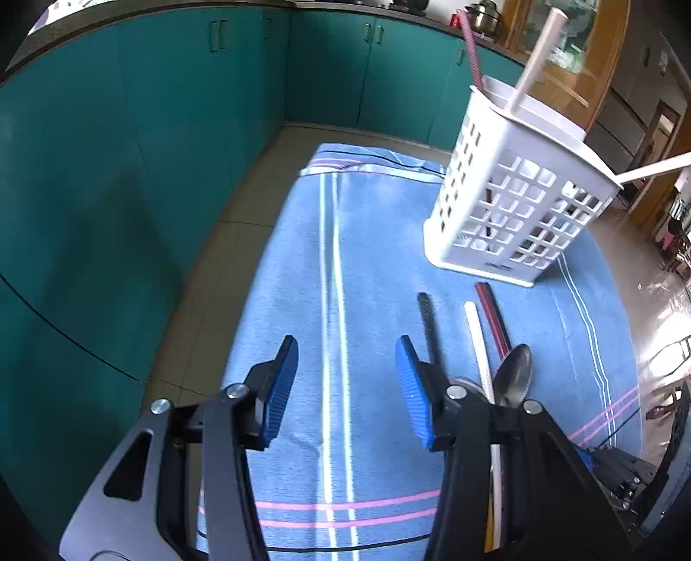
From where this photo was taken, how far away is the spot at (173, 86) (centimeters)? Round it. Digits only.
39
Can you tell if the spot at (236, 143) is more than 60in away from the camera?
Nope.
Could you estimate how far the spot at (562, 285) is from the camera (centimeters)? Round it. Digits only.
25
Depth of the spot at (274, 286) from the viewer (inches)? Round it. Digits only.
8
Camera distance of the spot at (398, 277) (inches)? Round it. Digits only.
9
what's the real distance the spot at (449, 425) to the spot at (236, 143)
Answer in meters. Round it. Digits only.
1.03
